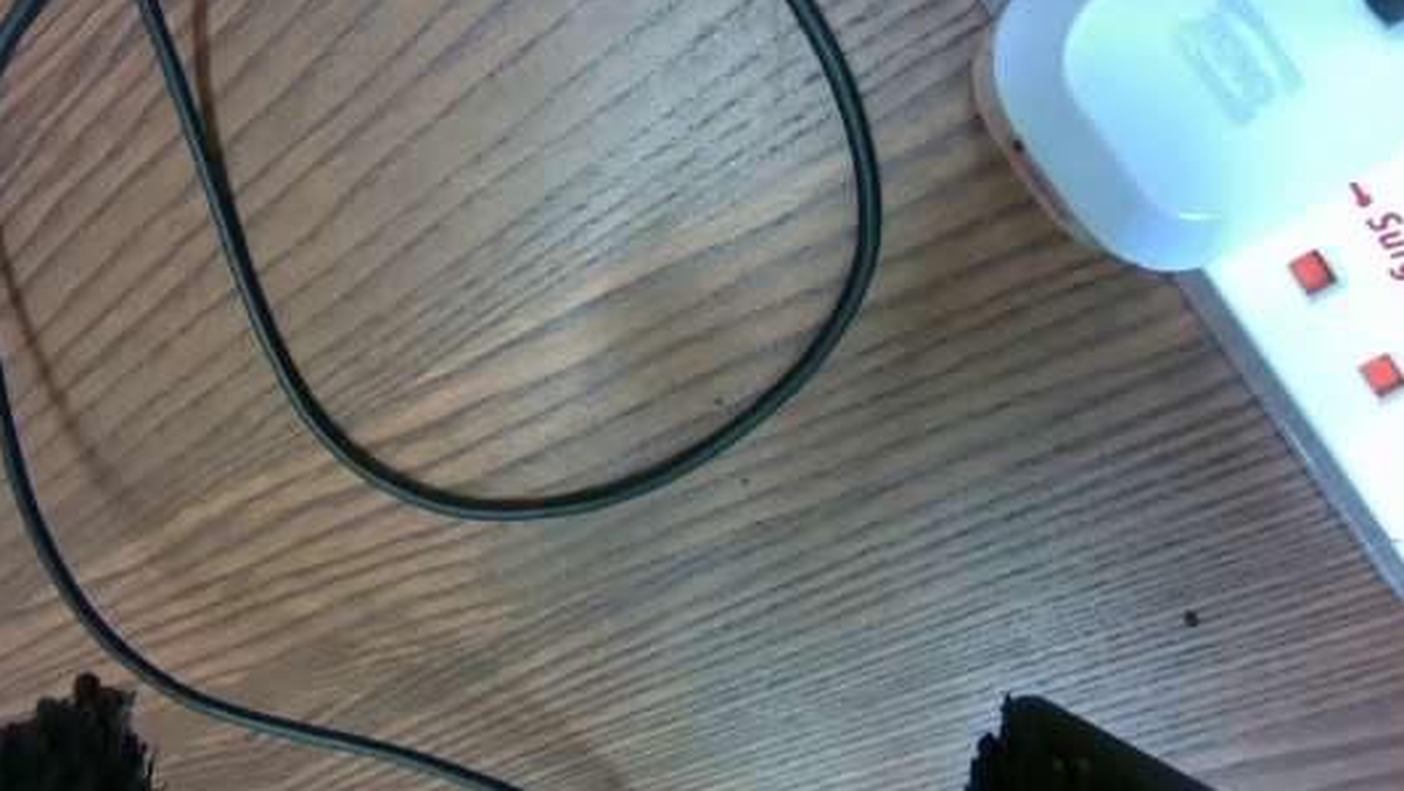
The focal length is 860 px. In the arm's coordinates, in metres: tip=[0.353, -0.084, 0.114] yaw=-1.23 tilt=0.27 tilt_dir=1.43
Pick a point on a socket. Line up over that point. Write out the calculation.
Socket: at (1341, 387)
Going straight down, the gripper lands at: (704, 419)
Error right in the image ≈ 0.114 m
Error up in the image ≈ 0.022 m
Image right, in the arm's axes = (cos(yaw), sin(yaw)) = (cos(-1.23), sin(-1.23)) = (0.334, -0.942)
Image up, in the arm's axes = (-sin(yaw), cos(yaw)) = (0.942, 0.334)
Move = error right × image right + error up × image up = 0.114 × (0.334, -0.942) + 0.022 × (0.942, 0.334) = (0.059, -0.100) m
New position = tip + move = (0.353, -0.084) + (0.059, -0.100) = (0.412, -0.184) m
Length of the move = √(0.059² + (-0.100)²) = 0.116 m
Lined up to begin with (within 0.02 m)? 0.116 ≥ 0.02, so no
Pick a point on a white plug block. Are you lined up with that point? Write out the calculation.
White plug block: at (1156, 93)
Going straight down, the gripper lands at: (704, 419)
Error right in the image ≈ 0.066 m
Error up in the image ≈ 0.069 m
Image right, in the arm's axes = (cos(yaw), sin(yaw)) = (cos(-1.23), sin(-1.23)) = (0.334, -0.942)
Image up, in the arm's axes = (-sin(yaw), cos(yaw)) = (0.942, 0.334)
Move = error right × image right + error up × image up = 0.066 × (0.334, -0.942) + 0.069 × (0.942, 0.334) = (0.087, -0.039) m
New position = tip + move = (0.353, -0.084) + (0.087, -0.039) = (0.440, -0.123) m
Length of the move = √(0.087² + (-0.039)²) = 0.095 m
Lined up (within 0.02 m)? 0.095 ≥ 0.02, so no
